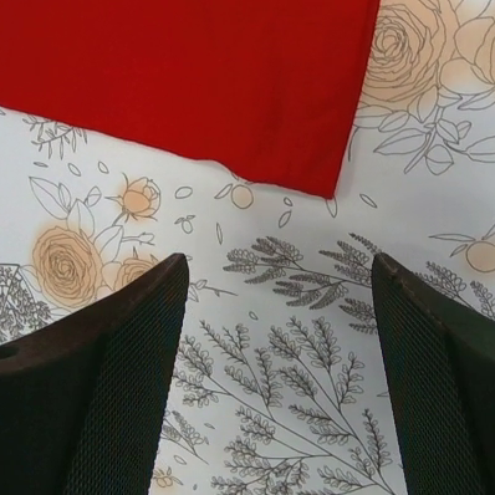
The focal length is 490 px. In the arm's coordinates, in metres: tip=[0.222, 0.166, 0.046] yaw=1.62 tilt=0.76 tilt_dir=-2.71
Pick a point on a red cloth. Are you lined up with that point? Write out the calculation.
Red cloth: pixel (200, 29)
Spot straight below the gripper: (312, 237)
Gap right in the image ≈ -0.042 m
Gap up in the image ≈ 0.076 m
Image right, in the arm's axes = (cos(yaw), sin(yaw)) = (cos(1.62), sin(1.62)) = (-0.049, 0.999)
Image up, in the arm's axes = (-sin(yaw), cos(yaw)) = (-0.999, -0.049)
Move = gap right × image right + gap up × image up = -0.042 × (-0.049, 0.999) + 0.076 × (-0.999, -0.049) = (-0.074, -0.046) m
Target = tip + move = (0.222, 0.166) + (-0.074, -0.046) = (0.148, 0.120) m
Length of the move = √((-0.074)² + (-0.046)²) = 0.087 m
Lined up (within 0.02 m)? 0.087 ≥ 0.02, so no
